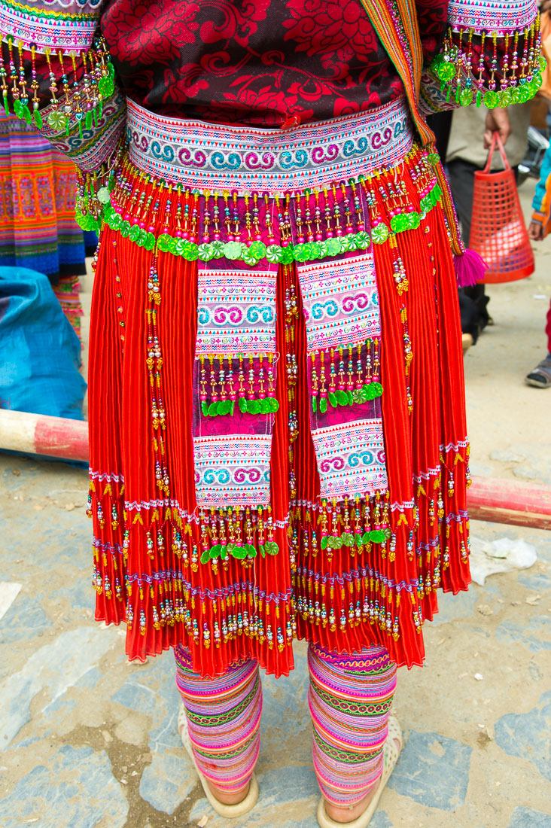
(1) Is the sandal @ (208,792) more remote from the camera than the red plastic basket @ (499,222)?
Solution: no
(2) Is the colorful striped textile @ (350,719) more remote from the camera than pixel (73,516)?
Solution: no
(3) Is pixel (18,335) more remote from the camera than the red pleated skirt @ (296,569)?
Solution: yes
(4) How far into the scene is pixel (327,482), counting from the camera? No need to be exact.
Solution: 134 centimetres
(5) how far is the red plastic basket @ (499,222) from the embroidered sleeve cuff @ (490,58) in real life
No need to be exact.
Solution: 166 centimetres
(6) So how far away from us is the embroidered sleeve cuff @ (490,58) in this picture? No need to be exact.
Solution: 131 centimetres
